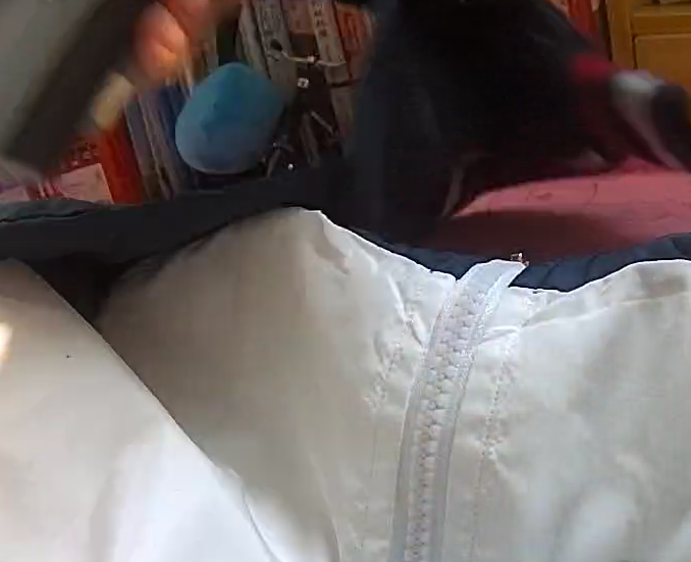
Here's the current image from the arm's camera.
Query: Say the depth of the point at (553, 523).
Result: 5.4 in.
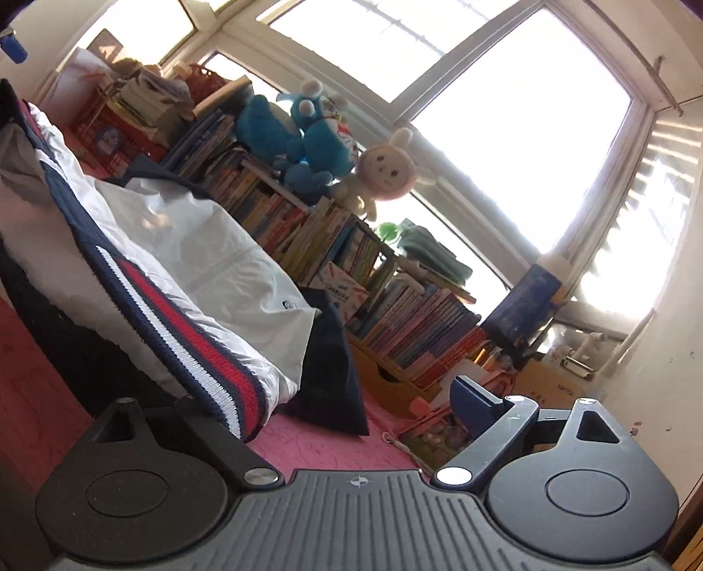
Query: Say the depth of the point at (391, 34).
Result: 34.0 in.
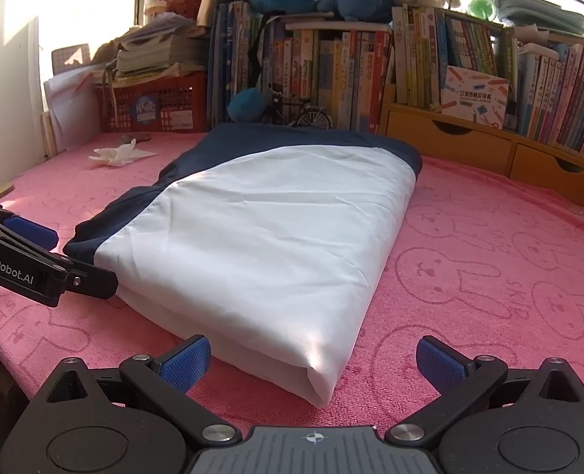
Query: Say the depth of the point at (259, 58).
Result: 22.7 in.
